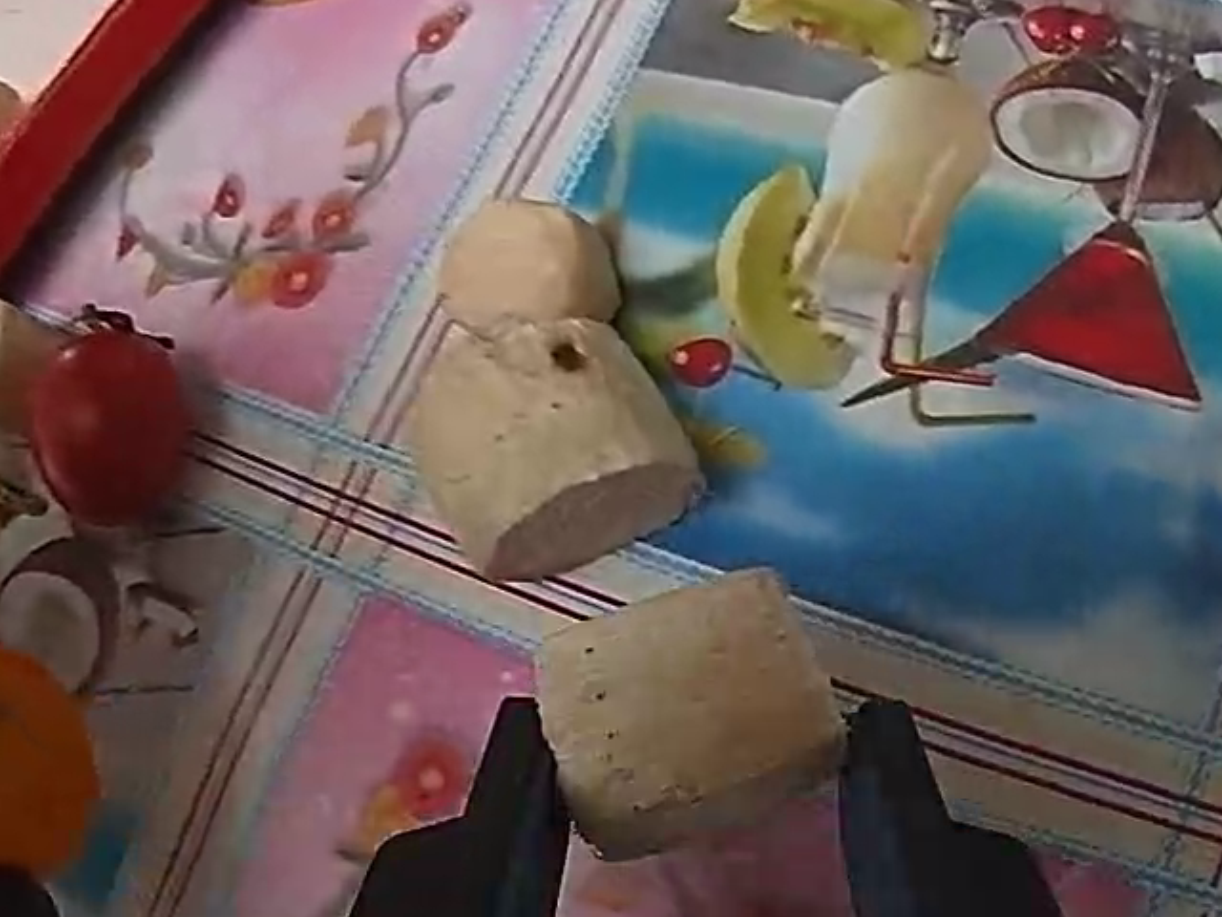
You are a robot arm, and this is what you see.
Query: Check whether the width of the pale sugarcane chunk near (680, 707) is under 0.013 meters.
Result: no
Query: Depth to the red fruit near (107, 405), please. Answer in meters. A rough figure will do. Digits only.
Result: 0.18
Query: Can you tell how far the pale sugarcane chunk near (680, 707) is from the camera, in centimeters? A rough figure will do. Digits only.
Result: 11
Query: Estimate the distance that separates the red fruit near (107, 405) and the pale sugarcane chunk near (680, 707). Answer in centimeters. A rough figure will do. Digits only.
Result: 12
